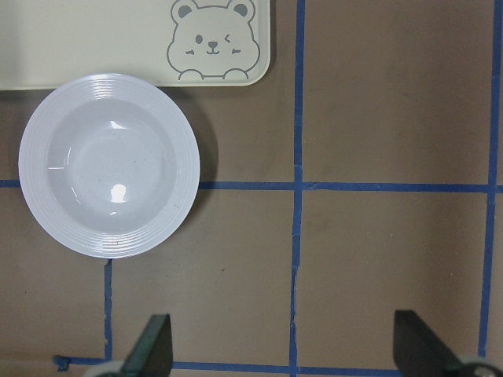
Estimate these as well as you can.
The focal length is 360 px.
Query: What offset, measured in the gripper's frame, separates the fingertips from the white round plate at (x=108, y=153) (m)? No need to be exact. Just the number. Positive means right and up and forward.
Result: (-0.20, 0.07, 0.31)
